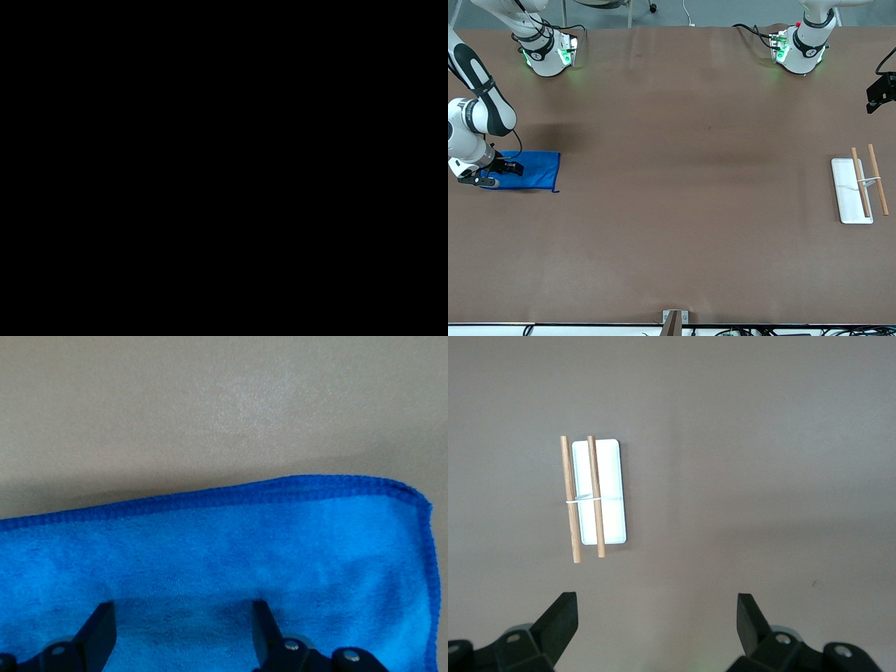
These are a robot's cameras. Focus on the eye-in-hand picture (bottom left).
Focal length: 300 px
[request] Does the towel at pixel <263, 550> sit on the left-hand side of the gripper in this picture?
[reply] No
